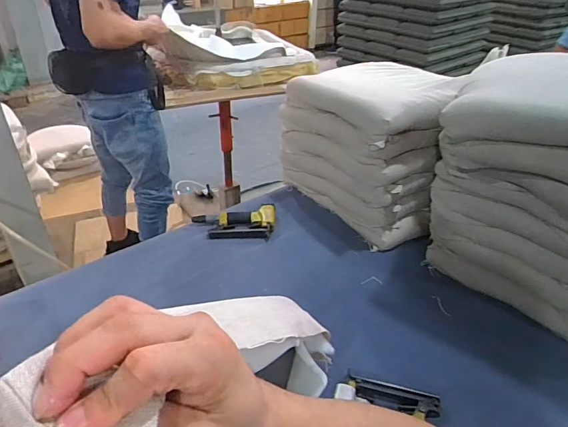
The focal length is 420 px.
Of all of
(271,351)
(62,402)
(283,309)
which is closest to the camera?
(62,402)

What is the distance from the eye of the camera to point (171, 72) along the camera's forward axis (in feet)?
5.059

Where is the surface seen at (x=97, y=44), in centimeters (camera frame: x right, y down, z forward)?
(-46.3, -41.8, 103.7)

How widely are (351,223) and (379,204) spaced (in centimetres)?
15.3

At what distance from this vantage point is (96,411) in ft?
0.665

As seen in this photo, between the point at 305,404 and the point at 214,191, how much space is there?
2.080 meters

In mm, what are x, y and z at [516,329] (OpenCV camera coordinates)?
(530, 264, 957)

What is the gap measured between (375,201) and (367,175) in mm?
73

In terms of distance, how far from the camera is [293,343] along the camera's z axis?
48.1cm

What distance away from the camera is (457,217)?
1.055m

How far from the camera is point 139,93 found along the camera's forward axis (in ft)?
4.188

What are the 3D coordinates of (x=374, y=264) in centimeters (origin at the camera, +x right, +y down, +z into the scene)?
(24.3, 13.7, 112.7)

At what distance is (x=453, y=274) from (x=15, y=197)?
4.518 ft

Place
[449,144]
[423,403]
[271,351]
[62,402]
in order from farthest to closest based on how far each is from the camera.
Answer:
[449,144] → [423,403] → [271,351] → [62,402]

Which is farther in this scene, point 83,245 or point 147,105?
point 83,245

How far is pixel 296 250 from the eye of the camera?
4.042 feet

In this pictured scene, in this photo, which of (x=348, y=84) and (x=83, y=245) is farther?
(x=83, y=245)

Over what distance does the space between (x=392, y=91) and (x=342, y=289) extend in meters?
0.523

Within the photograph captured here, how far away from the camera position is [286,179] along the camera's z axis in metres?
1.456

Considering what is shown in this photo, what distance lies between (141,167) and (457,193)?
0.979m

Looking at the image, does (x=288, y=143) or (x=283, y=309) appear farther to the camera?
(x=288, y=143)

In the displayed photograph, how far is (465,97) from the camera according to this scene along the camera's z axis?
796 mm

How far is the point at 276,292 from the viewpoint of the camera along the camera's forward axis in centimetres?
105.0
